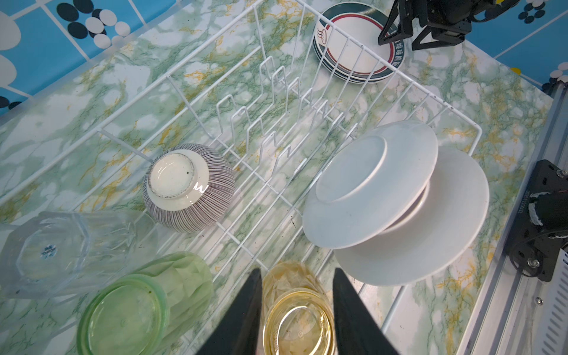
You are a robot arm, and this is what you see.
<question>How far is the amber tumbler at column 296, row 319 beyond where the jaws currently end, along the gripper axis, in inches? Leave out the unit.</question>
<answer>1.4</answer>
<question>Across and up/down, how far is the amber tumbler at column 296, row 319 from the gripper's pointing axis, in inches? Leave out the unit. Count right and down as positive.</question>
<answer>[0.1, 3.9]</answer>
